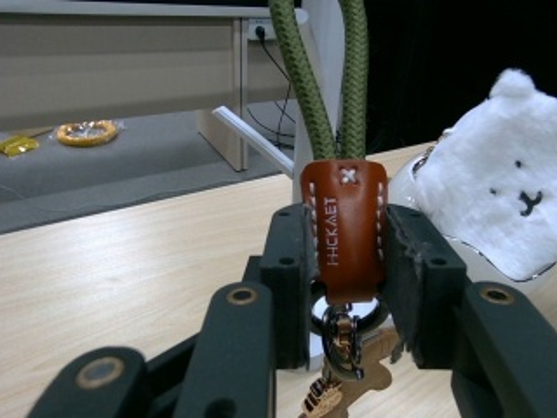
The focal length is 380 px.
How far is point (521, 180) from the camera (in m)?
0.266
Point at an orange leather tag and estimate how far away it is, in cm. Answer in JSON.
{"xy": [343, 183], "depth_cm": 9.9}
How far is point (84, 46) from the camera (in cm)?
124.1
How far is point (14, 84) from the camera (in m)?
1.204
